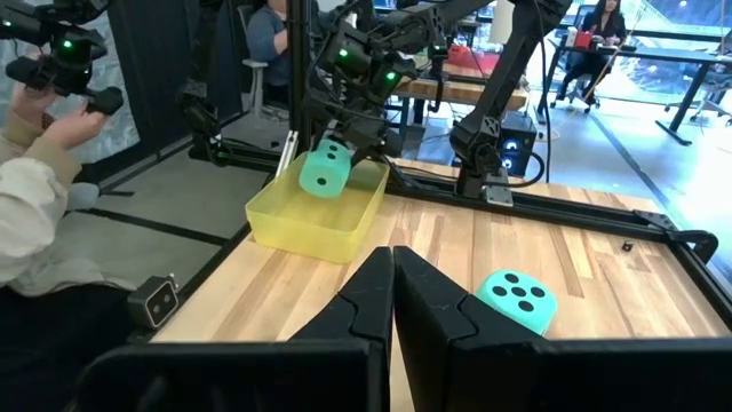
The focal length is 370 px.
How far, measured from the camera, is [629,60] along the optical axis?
3882 mm

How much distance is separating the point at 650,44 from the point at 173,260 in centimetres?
461.5

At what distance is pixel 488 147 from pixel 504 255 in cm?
20.2

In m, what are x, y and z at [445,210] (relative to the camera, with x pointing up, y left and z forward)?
(-0.010, -0.164, 0.745)

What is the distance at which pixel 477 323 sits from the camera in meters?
0.06

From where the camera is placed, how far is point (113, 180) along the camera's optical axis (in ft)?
8.43

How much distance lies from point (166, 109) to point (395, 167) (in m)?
2.82

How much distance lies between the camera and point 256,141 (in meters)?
3.30

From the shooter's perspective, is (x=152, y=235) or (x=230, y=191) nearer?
(x=152, y=235)

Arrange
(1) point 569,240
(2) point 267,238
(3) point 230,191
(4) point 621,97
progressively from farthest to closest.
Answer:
(4) point 621,97 > (3) point 230,191 > (1) point 569,240 > (2) point 267,238

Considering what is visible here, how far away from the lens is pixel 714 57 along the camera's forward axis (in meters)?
3.50

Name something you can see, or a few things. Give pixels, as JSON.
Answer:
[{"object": "person", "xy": [47, 196]}, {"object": "tray", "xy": [315, 223]}]

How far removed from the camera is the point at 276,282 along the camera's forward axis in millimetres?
541

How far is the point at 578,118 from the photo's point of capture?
13.579ft

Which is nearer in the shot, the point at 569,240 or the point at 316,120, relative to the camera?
the point at 316,120

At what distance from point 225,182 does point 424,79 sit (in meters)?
1.64

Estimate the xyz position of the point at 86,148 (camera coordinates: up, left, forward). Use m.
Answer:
(0.359, 1.762, 2.333)

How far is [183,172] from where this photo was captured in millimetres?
2755
